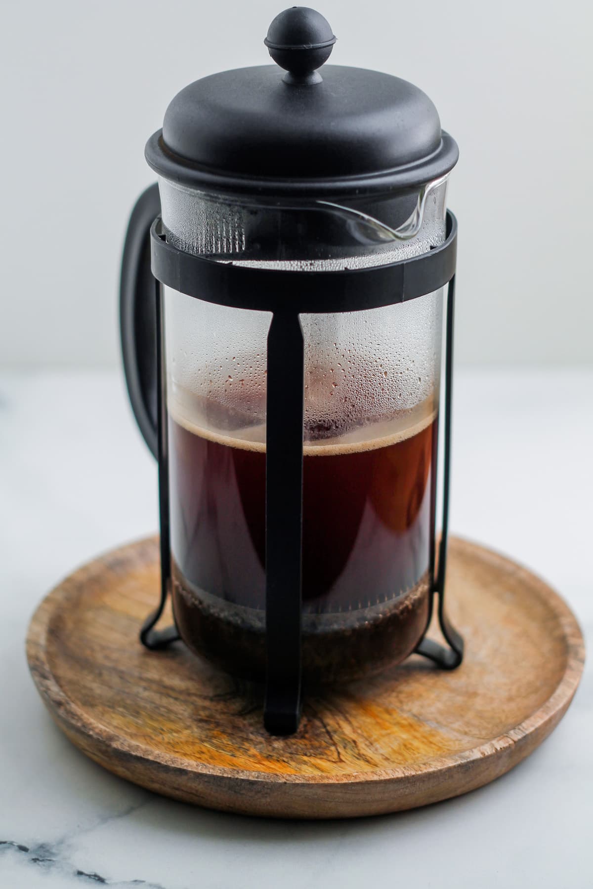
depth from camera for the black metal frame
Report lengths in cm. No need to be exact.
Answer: 55
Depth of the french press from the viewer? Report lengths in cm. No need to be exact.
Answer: 54
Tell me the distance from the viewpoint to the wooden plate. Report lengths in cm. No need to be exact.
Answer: 61
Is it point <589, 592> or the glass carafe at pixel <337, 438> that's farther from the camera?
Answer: point <589, 592>
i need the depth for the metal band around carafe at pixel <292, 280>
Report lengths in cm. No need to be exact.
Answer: 54
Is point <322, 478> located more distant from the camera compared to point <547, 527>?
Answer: Nope
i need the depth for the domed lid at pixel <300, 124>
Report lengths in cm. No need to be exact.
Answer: 52
